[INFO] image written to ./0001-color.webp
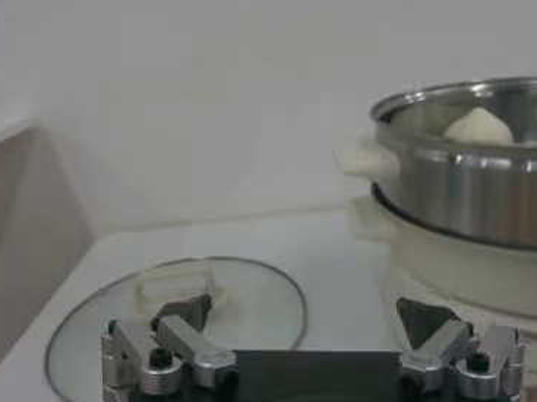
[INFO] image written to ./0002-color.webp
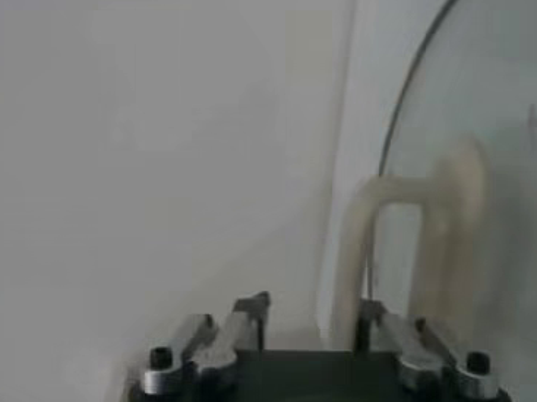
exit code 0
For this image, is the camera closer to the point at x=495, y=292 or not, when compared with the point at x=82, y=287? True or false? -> True
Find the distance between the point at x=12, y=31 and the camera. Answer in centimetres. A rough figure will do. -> 39
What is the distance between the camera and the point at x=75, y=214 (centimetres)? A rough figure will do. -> 45
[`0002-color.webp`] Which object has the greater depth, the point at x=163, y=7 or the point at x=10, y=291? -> point at x=10, y=291
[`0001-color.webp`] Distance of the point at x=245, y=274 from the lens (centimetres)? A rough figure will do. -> 63
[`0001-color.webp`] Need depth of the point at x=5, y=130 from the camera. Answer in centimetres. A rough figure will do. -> 68
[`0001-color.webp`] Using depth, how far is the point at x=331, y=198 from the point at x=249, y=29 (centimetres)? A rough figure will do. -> 29
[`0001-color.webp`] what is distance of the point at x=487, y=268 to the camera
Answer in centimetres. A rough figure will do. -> 34
